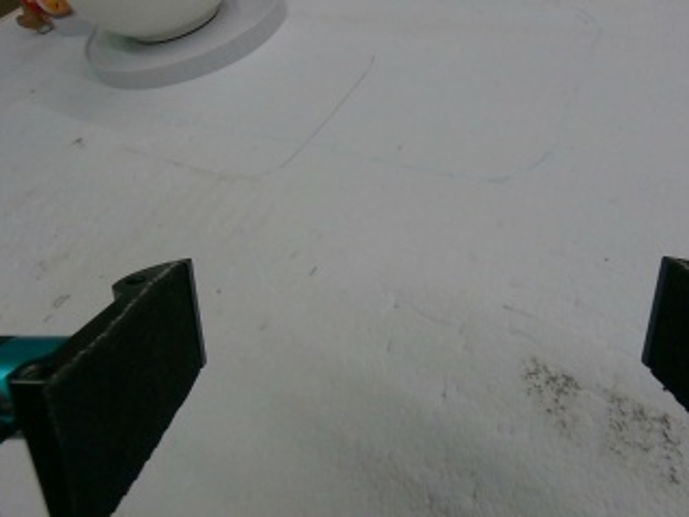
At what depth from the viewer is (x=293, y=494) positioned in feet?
0.504

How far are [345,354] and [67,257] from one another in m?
0.166

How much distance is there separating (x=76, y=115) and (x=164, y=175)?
0.420ft

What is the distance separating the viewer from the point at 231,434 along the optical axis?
171mm

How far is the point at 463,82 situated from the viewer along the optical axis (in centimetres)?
27.3

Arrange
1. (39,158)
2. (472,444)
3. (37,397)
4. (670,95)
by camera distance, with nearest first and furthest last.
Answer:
(37,397) → (472,444) → (670,95) → (39,158)

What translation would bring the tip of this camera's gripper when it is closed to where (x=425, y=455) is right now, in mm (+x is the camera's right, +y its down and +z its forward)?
(11, 58, 39)

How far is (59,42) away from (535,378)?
1.661 ft

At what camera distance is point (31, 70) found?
0.424m

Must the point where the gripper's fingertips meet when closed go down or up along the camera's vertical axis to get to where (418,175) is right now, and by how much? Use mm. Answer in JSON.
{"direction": "up", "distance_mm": 48}

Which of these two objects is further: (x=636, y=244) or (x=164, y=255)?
(x=164, y=255)

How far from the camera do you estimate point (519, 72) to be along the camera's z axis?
0.268 m

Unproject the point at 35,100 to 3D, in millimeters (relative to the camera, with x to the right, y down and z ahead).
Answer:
(-243, -125, 382)

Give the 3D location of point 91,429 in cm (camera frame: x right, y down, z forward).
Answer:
(-3.3, 2.2, 6.3)

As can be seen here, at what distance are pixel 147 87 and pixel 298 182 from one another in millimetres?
182

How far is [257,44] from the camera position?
14.08 inches

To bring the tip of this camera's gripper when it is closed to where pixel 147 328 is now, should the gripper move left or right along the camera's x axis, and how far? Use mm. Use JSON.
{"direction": "left", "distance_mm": 47}

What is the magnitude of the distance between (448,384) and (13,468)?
16.7 centimetres

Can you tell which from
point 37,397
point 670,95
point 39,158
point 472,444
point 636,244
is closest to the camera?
point 37,397

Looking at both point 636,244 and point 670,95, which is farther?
point 670,95

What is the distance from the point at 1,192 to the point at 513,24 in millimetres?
347

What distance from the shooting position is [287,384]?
0.586 feet

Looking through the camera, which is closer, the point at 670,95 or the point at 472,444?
the point at 472,444

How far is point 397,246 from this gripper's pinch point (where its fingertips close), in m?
0.097

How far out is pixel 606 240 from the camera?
18.5 cm

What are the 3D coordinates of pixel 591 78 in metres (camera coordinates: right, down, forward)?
(0.137, -0.100, 0.250)

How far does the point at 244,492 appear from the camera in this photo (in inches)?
6.21
